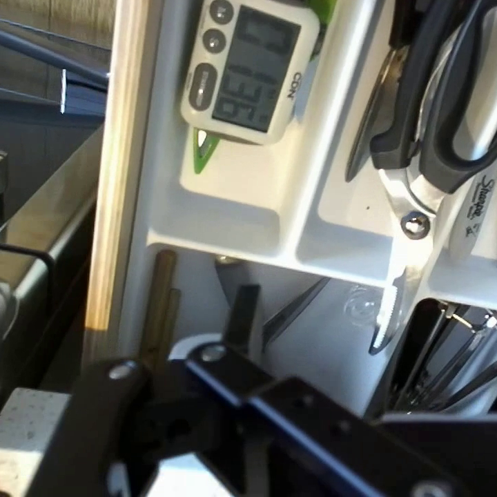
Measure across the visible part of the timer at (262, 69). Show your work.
True size ≈ 6.2 cm
Edge pixels: (192, 54), (302, 79)
Apparent size = √((302 − 192)² + (79 − 54)²) = 113 px
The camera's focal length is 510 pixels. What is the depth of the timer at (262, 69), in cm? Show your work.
Depth = focal length × true size ÷ apparent size = 510 × 6.2 ÷ 113 = 28.0 cm
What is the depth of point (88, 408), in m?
0.097
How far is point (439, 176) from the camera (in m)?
0.295
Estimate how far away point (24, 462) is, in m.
0.235
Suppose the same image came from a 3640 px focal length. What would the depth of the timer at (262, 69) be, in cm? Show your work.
Depth = focal length × true size ÷ apparent size = 3640 × 6.2 ÷ 113 = 199.7 cm
